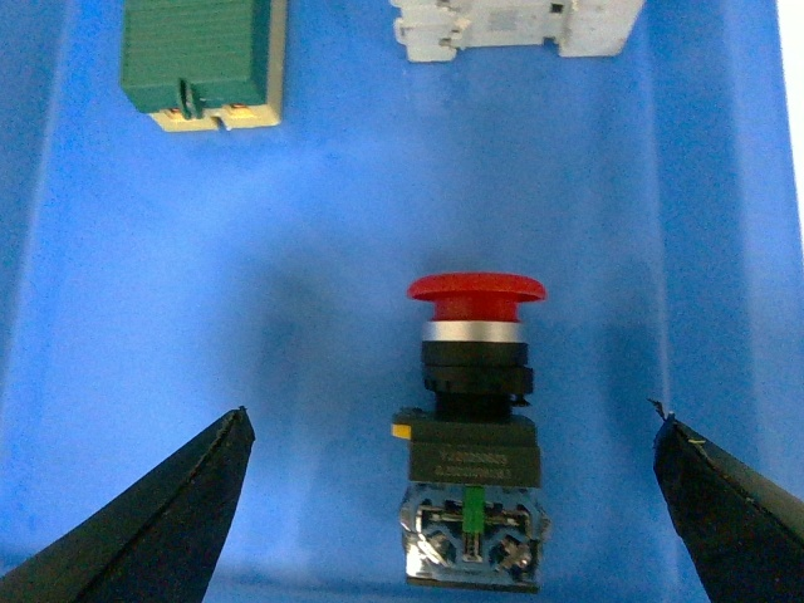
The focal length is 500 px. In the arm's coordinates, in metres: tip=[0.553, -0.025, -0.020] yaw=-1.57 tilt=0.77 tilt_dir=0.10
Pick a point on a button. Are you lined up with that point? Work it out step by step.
Button: pixel (471, 452)
Going straight down, the gripper lands at: (443, 417)
Gap right in the image ≈ 0.007 m
Gap up in the image ≈ -0.008 m
Image right, in the arm's axes = (cos(yaw), sin(yaw)) = (cos(-1.57), sin(-1.57)) = (0.001, -1.000)
Image up, in the arm's axes = (-sin(yaw), cos(yaw)) = (1.000, 0.001)
Move = gap right × image right + gap up × image up = 0.007 × (0.001, -1.000) + (-0.008) × (1.000, 0.001) = (-0.008, -0.007) m
Goal = tip + move = (0.553, -0.025) + (-0.008, -0.007) = (0.545, -0.032) m
Length of the move = √((-0.008)² + (-0.007)²) = 0.011 m
Lined up (within 0.02 m)? 0.011 < 0.02, so yes
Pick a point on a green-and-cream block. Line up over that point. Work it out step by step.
Green-and-cream block: pixel (202, 63)
Going straight down, the gripper lands at: (443, 417)
Gap right in the image ≈ -0.078 m
Gap up in the image ≈ 0.110 m
Image right, in the arm's axes = (cos(yaw), sin(yaw)) = (cos(-1.57), sin(-1.57)) = (0.001, -1.000)
Image up, in the arm's axes = (-sin(yaw), cos(yaw)) = (1.000, 0.001)
Move = gap right × image right + gap up × image up = -0.078 × (0.001, -1.000) + 0.110 × (1.000, 0.001) = (0.110, 0.078) m
Goal = tip + move = (0.553, -0.025) + (0.110, 0.078) = (0.663, 0.053) m
Length of the move = √(0.110² + 0.078²) = 0.135 m
Lined up before the move (within 0.02 m)? 0.135 ≥ 0.02, so no
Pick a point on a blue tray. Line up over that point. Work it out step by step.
Blue tray: pixel (251, 314)
Going straight down, the gripper lands at: (443, 417)
Gap right in the image ≈ -0.067 m
Gap up in the image ≈ 0.035 m
Image right, in the arm's axes = (cos(yaw), sin(yaw)) = (cos(-1.57), sin(-1.57)) = (0.001, -1.000)
Image up, in the arm's axes = (-sin(yaw), cos(yaw)) = (1.000, 0.001)
Move = gap right × image right + gap up × image up = -0.067 × (0.001, -1.000) + 0.035 × (1.000, 0.001) = (0.035, 0.067) m
Goal = tip + move = (0.553, -0.025) + (0.035, 0.067) = (0.588, 0.042) m
Length of the move = √(0.035² + 0.067²) = 0.076 m
Lined up before the move (within 0.02 m)? 0.076 ≥ 0.02, so no
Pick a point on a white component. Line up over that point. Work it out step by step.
White component: pixel (510, 24)
Going straight down, the gripper lands at: (443, 417)
Gap right in the image ≈ 0.023 m
Gap up in the image ≈ 0.134 m
Image right, in the arm's axes = (cos(yaw), sin(yaw)) = (cos(-1.57), sin(-1.57)) = (0.001, -1.000)
Image up, in the arm's axes = (-sin(yaw), cos(yaw)) = (1.000, 0.001)
Move = gap right × image right + gap up × image up = 0.023 × (0.001, -1.000) + 0.134 × (1.000, 0.001) = (0.134, -0.023) m
Goal = tip + move = (0.553, -0.025) + (0.134, -0.023) = (0.687, -0.048) m
Length of the move = √(0.134² + (-0.023)²) = 0.136 m
Lined up before the move (within 0.02 m)? 0.136 ≥ 0.02, so no
